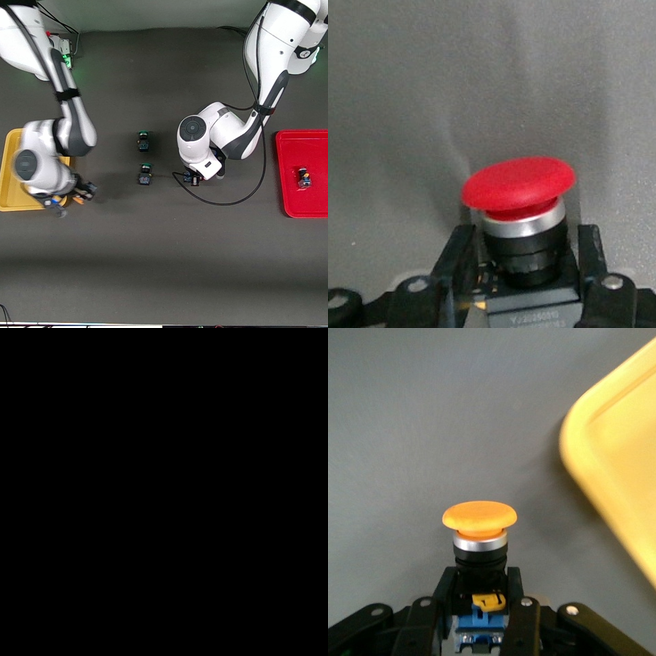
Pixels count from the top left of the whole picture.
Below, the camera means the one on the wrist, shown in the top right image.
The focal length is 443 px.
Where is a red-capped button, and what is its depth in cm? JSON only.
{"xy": [517, 184], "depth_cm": 14.4}
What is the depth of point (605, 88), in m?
0.171
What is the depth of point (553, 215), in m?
0.147
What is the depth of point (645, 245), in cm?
17.7
